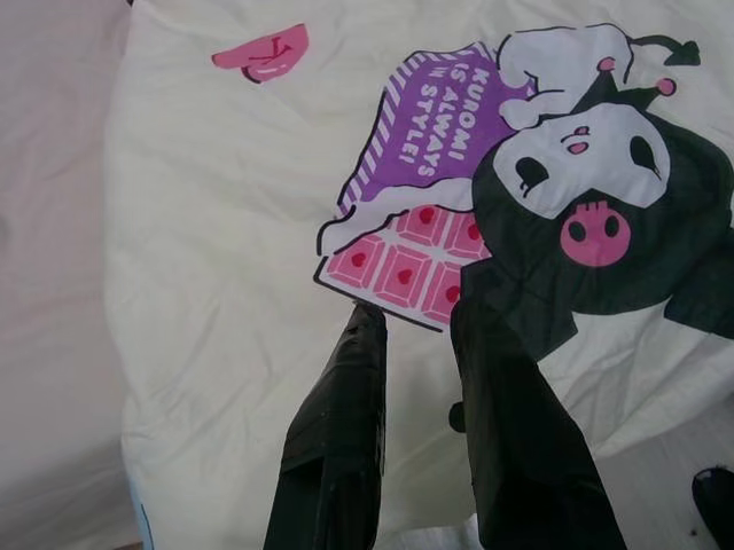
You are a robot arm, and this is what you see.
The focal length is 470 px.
Work out how far the surface at <650, 139> is from the camera's viewpoint. A rough figure will do. Answer: 26 centimetres
Next, the distance between the surface at <124, 438> and the surface at <502, 329>. A rough figure will do. Answer: 24 centimetres
Depth estimate for the surface at <502, 329>, please. A rough figure will do. Answer: 9 centimetres
Compute the depth of the surface at <124, 438> in camera coordinates. A rough figure will do. Answer: 25 centimetres
